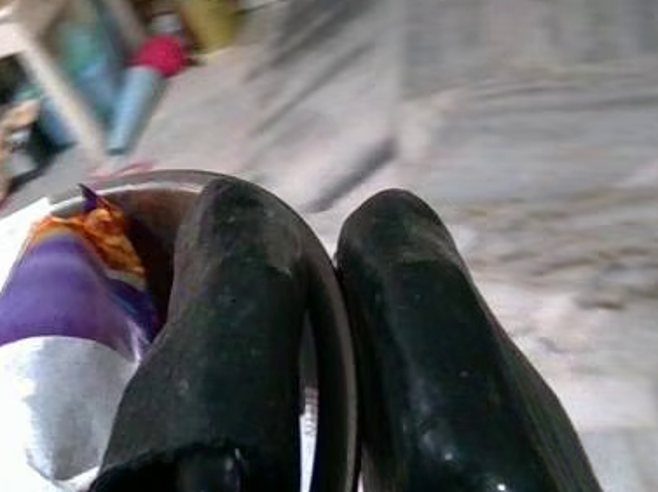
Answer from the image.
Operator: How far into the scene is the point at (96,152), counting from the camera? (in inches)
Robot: 61.0 in.
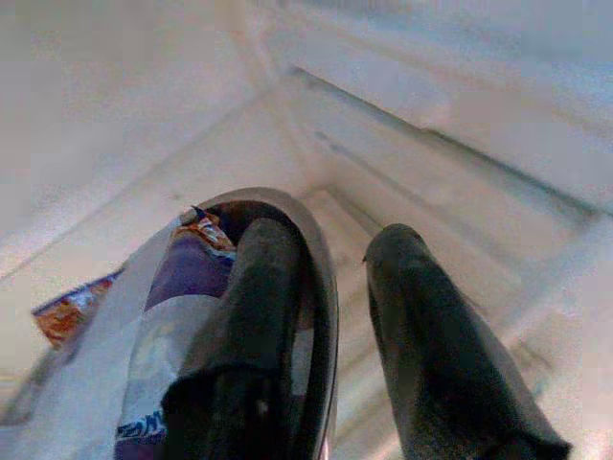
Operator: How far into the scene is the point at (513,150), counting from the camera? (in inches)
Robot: 5.2 in.
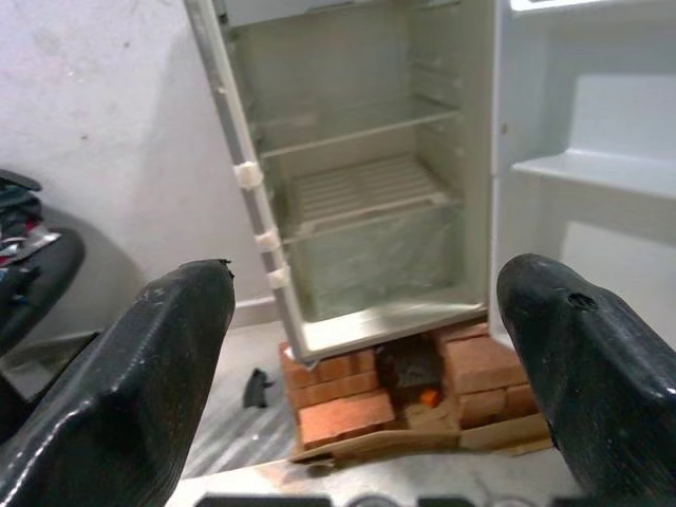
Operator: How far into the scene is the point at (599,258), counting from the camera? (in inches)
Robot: 25.2 in.
